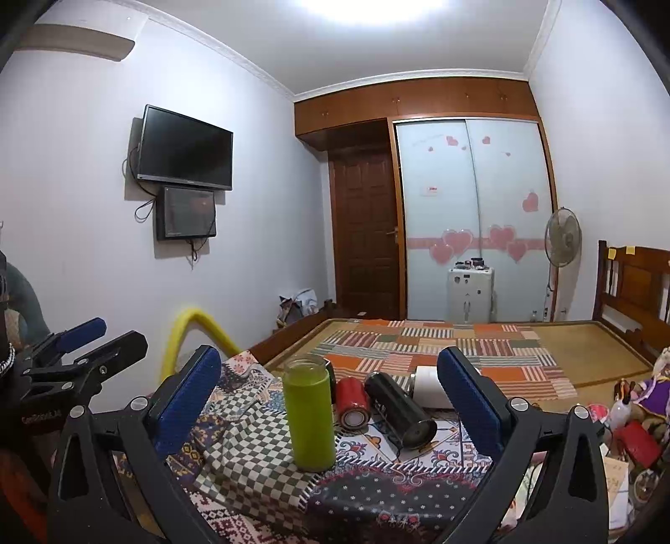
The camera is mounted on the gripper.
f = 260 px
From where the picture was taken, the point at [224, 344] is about 1.6 m away.
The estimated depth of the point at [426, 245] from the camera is 2.2 m.
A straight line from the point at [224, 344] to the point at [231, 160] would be 1.2 m long.
